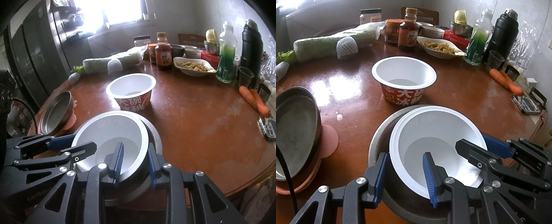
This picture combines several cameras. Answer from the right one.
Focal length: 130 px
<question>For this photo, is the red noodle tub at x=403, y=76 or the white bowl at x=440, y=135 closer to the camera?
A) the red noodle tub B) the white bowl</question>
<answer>B</answer>
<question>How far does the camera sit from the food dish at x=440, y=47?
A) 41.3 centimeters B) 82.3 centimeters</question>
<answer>A</answer>
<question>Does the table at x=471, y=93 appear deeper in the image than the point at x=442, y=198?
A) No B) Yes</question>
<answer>B</answer>
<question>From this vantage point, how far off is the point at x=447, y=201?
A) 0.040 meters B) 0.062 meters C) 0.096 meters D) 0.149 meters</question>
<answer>B</answer>
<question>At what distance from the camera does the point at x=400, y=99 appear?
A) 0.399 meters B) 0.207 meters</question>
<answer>B</answer>
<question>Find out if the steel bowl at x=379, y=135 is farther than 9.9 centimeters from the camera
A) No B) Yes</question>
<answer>B</answer>
